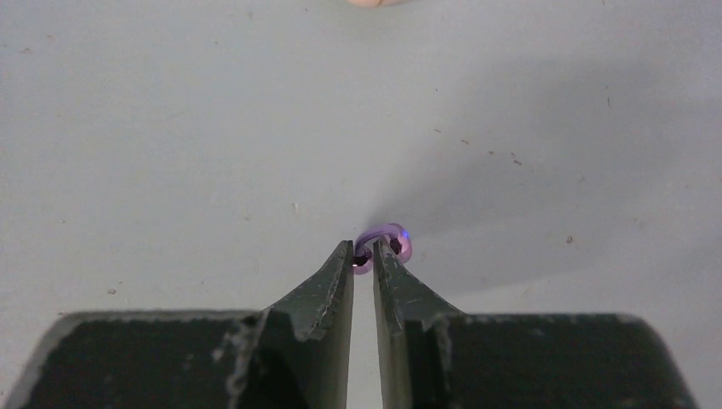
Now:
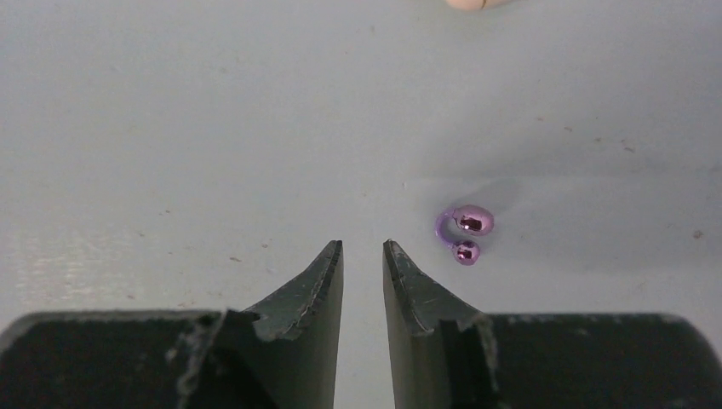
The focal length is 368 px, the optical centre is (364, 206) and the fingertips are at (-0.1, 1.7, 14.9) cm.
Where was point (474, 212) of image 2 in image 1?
[389, 229]
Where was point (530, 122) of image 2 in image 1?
[429, 134]
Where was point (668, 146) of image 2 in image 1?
[548, 159]
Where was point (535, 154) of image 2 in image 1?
[436, 167]
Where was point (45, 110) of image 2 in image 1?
out of view
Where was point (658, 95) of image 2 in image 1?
[540, 111]
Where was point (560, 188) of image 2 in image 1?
[460, 201]
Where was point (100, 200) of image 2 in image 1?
out of view
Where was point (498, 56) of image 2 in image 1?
[397, 62]
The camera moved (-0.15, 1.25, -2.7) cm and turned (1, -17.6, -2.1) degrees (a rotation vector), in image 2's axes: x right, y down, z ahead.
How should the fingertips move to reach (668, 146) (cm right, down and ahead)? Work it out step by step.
Match in image 1: (548, 159)
Lens distortion: small
With the camera's turn undone = (548, 159) rotated by (-1, 17.6, 2.1) degrees = (723, 166)
Shift in x = 723 - 668 = 55 px
Pixels from centre = 723 - 364 = 359 px
Depth = (focal length × move right - pixels from centre × move ahead) / shift = (368 × (-0.15) - 359 × (-2.7)) / 55 = (-55.2 - (-969.3)) / 55 = 914.1 / 55 = 16.6 cm
Right of the camera ≈ 14.0 cm
Down from the camera ≈ -2.7 cm
Offset = (right, down, depth) - fingertips = (14.0, -2.7, 16.6) - (-0.1, 1.7, 14.9) = (14.1, -4.4, 1.7) cm
If I closed now, would that point be between the fingertips? no
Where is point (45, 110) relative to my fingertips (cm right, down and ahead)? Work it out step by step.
Match in image 1: out of view, so can't triangulate
Depth ≈ 18.0 cm
Right of the camera ≈ -15.8 cm
Down from the camera ≈ -4.8 cm
Offset = (right, down, depth) - fingertips = (-15.8, -4.8, 18.0) - (-0.1, 1.7, 14.9) = (-15.7, -6.5, 3.1) cm
If I closed now, would that point be between the fingertips? no
